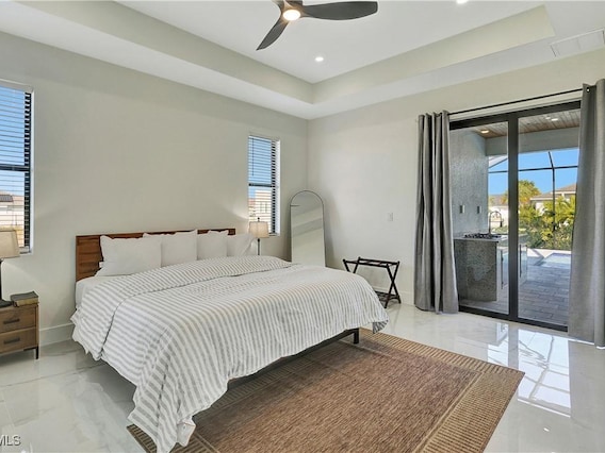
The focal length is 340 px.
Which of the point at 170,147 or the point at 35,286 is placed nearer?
the point at 35,286

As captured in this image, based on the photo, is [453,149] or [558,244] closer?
[558,244]

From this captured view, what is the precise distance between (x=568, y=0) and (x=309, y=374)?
133 inches

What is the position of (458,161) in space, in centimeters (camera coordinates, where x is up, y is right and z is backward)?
(85, 202, -449)

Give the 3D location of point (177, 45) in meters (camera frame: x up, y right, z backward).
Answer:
(1.83, -1.26, -3.35)

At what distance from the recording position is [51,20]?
2.67 metres

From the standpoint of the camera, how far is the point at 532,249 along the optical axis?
393 centimetres

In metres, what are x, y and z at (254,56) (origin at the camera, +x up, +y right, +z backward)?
(2.02, -0.58, -4.00)

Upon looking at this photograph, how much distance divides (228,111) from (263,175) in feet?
3.59

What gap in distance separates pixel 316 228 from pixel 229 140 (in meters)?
1.95

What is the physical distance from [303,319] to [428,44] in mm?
3252

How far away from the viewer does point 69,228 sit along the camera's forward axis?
3207 mm

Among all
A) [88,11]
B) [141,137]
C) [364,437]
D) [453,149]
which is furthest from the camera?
[453,149]

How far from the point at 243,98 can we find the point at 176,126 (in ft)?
3.55

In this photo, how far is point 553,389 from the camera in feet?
8.14

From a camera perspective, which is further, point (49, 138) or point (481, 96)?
point (481, 96)

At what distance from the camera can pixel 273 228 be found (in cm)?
541

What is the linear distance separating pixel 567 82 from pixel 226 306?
156 inches

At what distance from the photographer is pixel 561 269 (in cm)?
376

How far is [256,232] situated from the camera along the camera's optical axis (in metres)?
4.62

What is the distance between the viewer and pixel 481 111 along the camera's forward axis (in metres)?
4.10

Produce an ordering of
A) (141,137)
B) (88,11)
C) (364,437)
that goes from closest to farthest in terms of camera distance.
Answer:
(364,437)
(88,11)
(141,137)

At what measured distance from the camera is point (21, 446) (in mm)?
1743
